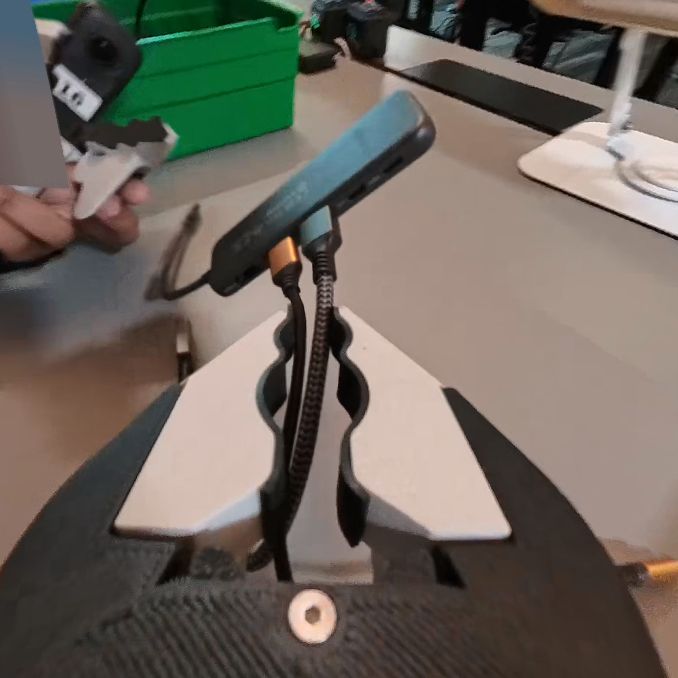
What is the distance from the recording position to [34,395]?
214 millimetres

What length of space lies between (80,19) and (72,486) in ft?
1.06

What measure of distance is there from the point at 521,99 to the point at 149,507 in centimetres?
61.3

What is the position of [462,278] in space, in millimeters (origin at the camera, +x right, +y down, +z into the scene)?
(86, -43, 293)

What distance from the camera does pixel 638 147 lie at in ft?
1.38

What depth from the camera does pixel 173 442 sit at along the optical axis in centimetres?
7.6

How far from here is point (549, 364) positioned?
0.802ft

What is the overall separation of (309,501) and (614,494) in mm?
144

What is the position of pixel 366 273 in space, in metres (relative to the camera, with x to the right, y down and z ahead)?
(0.018, -0.047, 0.293)

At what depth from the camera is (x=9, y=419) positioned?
0.669 ft

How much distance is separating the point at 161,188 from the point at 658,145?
0.50 m

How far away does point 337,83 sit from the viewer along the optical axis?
0.55 meters

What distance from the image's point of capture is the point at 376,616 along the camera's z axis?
1.96 inches

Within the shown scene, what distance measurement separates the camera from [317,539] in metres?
0.17

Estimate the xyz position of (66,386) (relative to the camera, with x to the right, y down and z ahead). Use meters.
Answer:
(-0.161, 0.028, 0.219)

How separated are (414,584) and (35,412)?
23.5cm

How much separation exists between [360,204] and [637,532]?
289mm

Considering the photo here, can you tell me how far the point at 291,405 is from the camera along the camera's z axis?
14.0 cm
